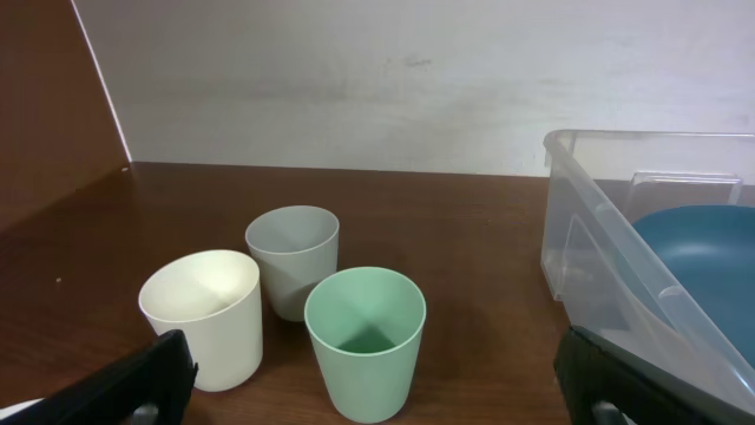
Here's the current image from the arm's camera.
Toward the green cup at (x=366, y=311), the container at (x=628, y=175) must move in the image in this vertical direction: down.
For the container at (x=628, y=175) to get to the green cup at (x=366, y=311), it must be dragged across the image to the left.
